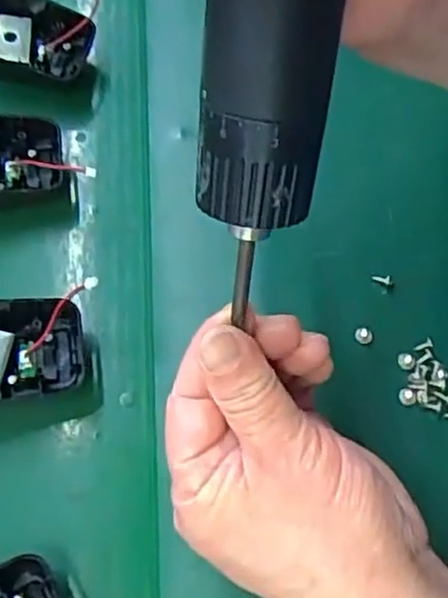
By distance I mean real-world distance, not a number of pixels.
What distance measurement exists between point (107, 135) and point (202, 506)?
214 millimetres

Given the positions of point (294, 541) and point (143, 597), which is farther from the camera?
point (143, 597)

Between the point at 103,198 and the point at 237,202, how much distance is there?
17.6cm

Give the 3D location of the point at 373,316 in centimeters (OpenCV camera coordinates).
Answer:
(6.9, 0.8, 31.4)

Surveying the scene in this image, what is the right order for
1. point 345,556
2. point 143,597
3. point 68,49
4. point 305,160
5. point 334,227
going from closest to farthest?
point 305,160 < point 345,556 < point 143,597 < point 334,227 < point 68,49

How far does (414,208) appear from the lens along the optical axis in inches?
12.73

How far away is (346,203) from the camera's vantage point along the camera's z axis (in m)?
0.321

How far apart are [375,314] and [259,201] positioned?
5.94 inches

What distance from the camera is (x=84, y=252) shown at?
0.331m

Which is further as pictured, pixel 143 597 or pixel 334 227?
pixel 334 227

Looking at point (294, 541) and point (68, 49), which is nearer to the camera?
point (294, 541)

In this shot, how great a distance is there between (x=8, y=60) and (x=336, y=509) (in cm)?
27.2

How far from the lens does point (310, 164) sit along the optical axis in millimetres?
179

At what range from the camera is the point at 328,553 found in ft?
0.665

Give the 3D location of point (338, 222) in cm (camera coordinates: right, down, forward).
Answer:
(5.5, -3.6, 32.3)

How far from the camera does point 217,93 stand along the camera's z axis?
171 millimetres

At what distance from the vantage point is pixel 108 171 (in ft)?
1.139

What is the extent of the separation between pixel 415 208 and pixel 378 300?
0.160ft

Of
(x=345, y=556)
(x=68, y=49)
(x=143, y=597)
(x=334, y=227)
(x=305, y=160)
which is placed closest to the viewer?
(x=305, y=160)

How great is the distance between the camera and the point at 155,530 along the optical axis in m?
0.292

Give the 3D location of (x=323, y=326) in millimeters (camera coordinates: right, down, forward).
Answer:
(46, 13, 312)

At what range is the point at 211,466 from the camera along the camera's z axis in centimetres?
22.0

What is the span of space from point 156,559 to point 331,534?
10.6cm
